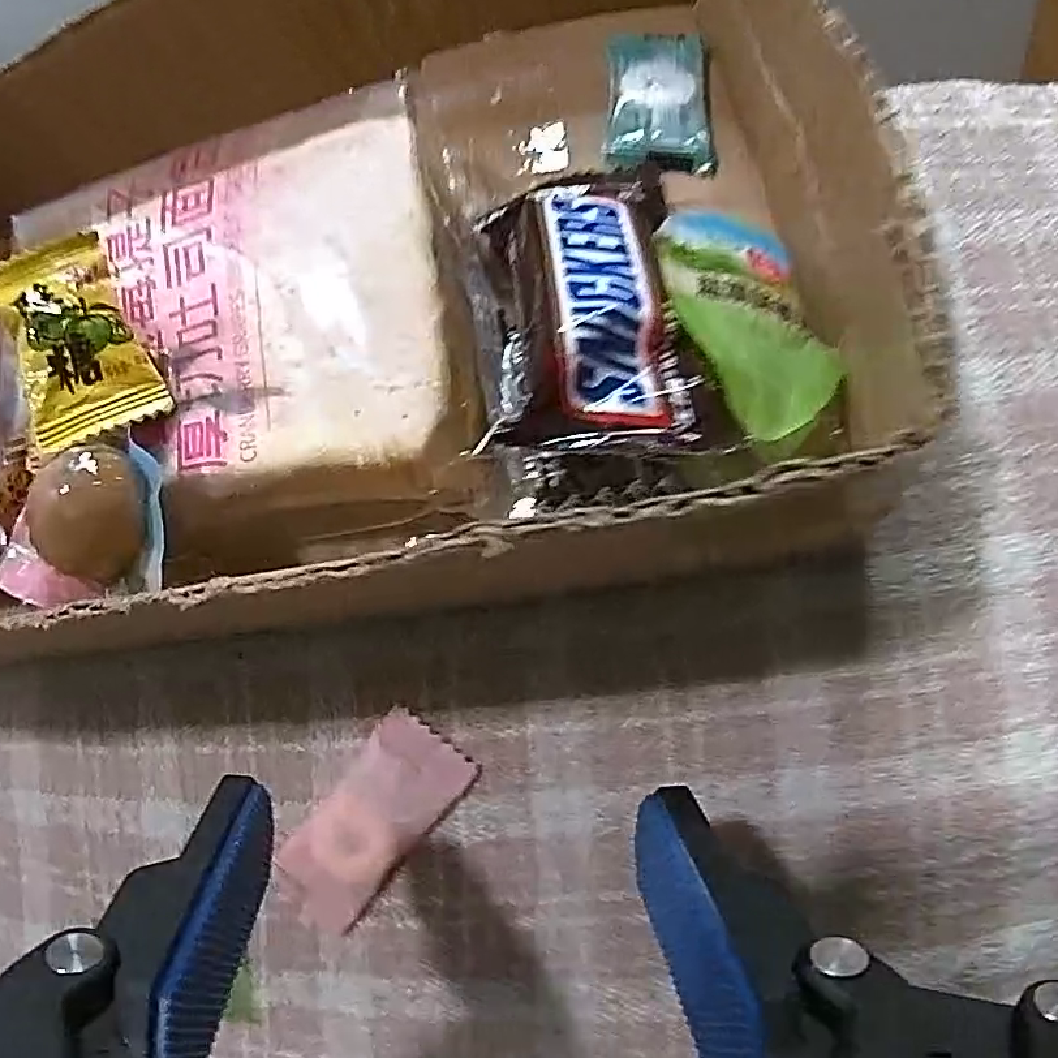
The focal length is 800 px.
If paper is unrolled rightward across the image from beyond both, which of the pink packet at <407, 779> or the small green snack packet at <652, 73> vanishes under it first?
The pink packet.

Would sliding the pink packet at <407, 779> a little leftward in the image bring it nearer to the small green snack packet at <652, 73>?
No.

